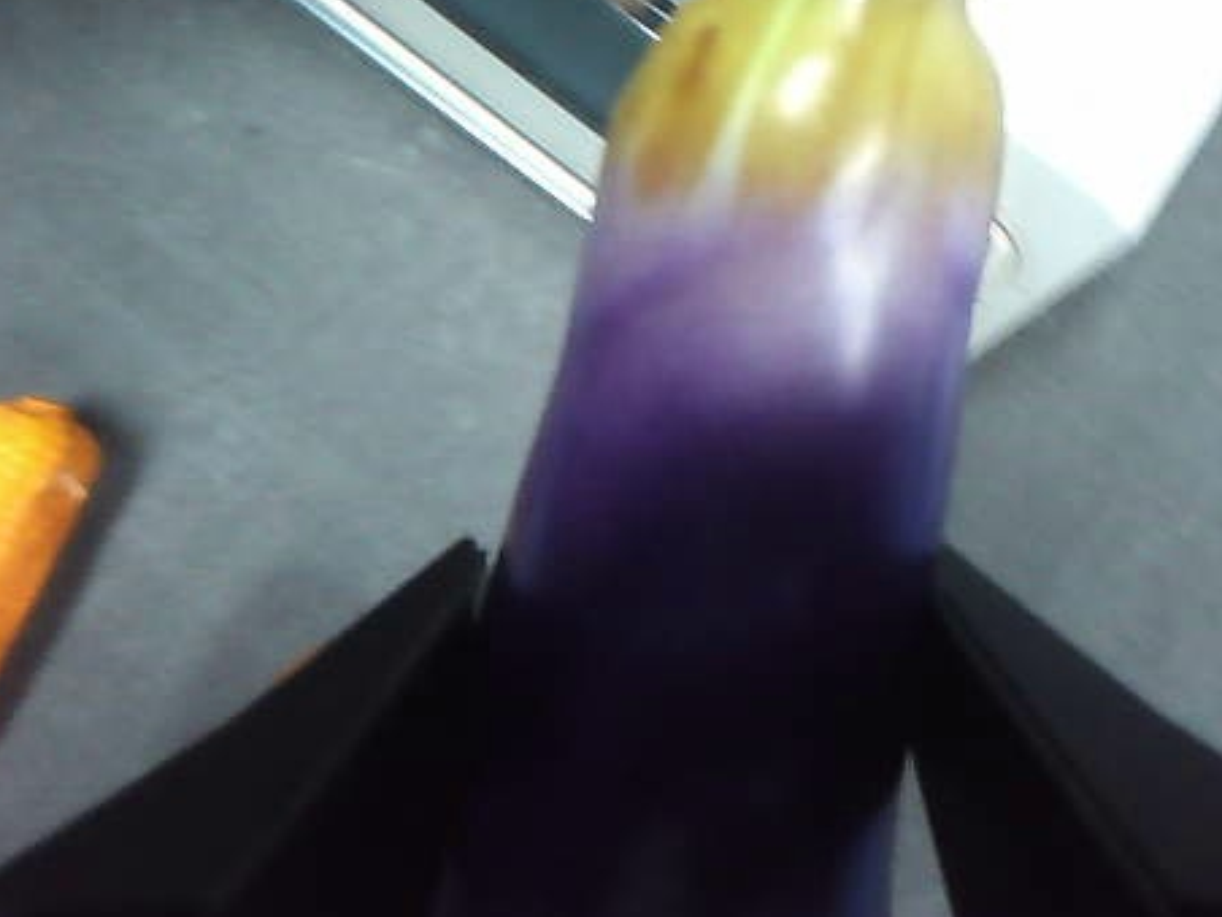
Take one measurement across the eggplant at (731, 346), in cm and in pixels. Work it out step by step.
True size ≈ 3.2 cm
Opposite edges: (568, 321), (958, 381)
Apparent size = √((958 − 568)² + (381 − 321)²) = 395 px
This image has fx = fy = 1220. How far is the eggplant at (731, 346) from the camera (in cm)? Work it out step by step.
Depth = focal length × true size ÷ apparent size = 1220 × 3.2 ÷ 395 = 9.9 cm
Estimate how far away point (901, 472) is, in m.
0.09
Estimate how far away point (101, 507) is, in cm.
41.1
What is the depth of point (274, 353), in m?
0.45
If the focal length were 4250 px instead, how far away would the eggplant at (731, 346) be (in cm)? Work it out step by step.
Depth = focal length × true size ÷ apparent size = 4250 × 3.2 ÷ 395 = 34.4 cm
